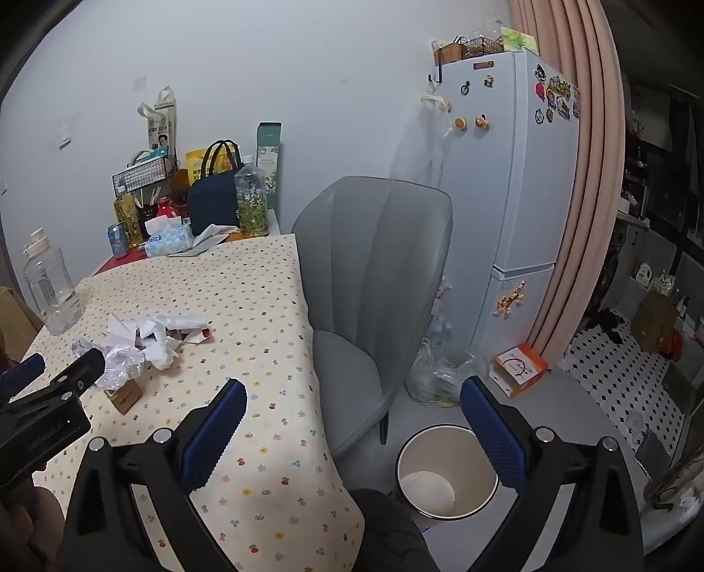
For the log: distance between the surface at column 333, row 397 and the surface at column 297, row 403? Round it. 37 centimeters
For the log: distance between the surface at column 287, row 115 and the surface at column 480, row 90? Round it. 77 centimeters
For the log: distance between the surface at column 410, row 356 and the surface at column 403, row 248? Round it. 24 centimeters
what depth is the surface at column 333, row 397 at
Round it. 63 centimeters
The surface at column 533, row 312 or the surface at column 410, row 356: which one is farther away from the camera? The surface at column 533, row 312
